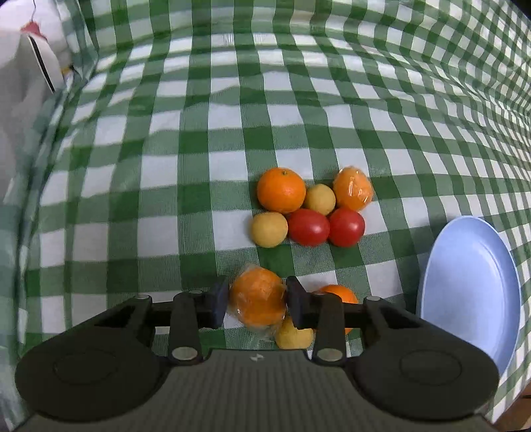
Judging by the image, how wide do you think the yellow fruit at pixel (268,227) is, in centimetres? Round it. Roughly 3 centimetres.
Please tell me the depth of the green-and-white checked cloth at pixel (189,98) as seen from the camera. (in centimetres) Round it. Roughly 24 centimetres.
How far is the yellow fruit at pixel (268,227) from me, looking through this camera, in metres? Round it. Roughly 0.18 metres.
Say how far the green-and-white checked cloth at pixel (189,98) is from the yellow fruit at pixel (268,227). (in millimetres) Roughly 171 millimetres.
